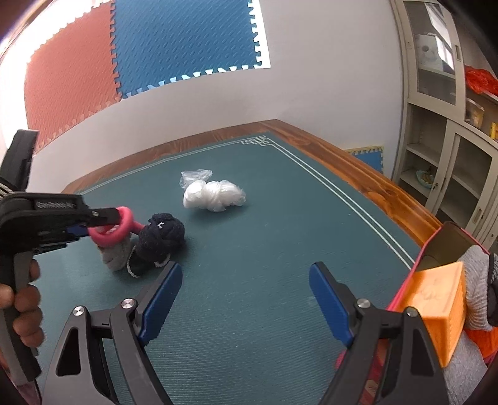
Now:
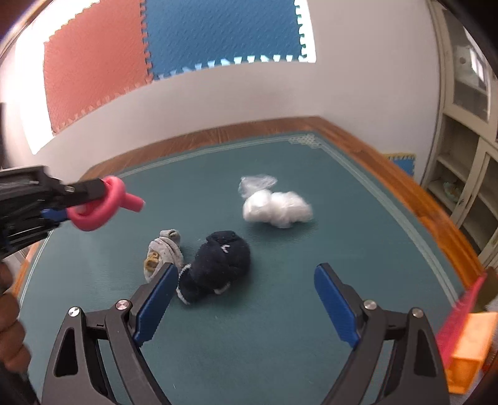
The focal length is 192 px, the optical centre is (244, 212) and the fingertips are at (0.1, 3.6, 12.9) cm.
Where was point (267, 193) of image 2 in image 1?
[202, 182]
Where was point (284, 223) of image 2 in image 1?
[217, 207]
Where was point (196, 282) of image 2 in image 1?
[140, 257]
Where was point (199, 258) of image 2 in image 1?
[140, 236]
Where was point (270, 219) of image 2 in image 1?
[206, 204]
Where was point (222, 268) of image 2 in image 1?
[156, 240]
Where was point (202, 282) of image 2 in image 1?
[143, 255]
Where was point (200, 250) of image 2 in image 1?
[142, 230]
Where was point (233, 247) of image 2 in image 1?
[167, 225]
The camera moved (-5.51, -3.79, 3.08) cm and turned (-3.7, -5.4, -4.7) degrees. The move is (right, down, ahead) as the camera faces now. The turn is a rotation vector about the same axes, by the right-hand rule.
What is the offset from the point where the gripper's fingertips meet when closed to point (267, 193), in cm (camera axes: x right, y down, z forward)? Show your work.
In image 1: (202, 182)
Lens distortion: small
Corrected for the turn = (202, 182) rotated by (3.7, 5.4, 4.7) degrees = (223, 167)
Shift in x = 223 - 267 = -44 px
Pixels from centre = 223 - 244 = -21 px
Depth = (focal length × move right - pixels from centre × move ahead) / shift = (192 × (-5.51) - (-21) × 3.08) / (-44) = (-1057.92 - (-64.68)) / (-44) = -993.24 / (-44) = 22.6 cm
Right of the camera = (x - centre x) × depth / focal length = (267 - 244) × 22.6 / 192 = 2.7 cm
Down from the camera = (y - centre y) × depth / focal length = (193 - 212) × 22.6 / 192 = -2.2 cm
From the fingertips = (right, down, depth) - fingertips = (2.7, -2.2, 22.6) - (0.1, 3.6, 12.9) = (2.6, -5.8, 9.7) cm
Between the fingers? no
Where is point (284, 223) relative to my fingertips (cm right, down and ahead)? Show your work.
In image 1: (217, 207)
Lens distortion: small
Corrected for the turn = (217, 207) rotated by (3.7, 5.4, 4.7) degrees = (236, 193)
Shift in x = 236 - 284 = -48 px
Pixels from centre = 236 - 244 = -8 px
Depth = (focal length × move right - pixels from centre × move ahead) / shift = (192 × (-5.51) - (-8) × 3.08) / (-48) = (-1057.92 - (-24.64)) / (-48) = -1033.28 / (-48) = 21.5 cm
Right of the camera = (x - centre x) × depth / focal length = (284 - 244) × 21.5 / 192 = 4.5 cm
Down from the camera = (y - centre y) × depth / focal length = (223 - 212) × 21.5 / 192 = 1.2 cm
From the fingertips = (right, down, depth) - fingertips = (4.5, 1.2, 21.5) - (0.1, 3.6, 12.9) = (4.4, -2.4, 8.6) cm
Between the fingers? no
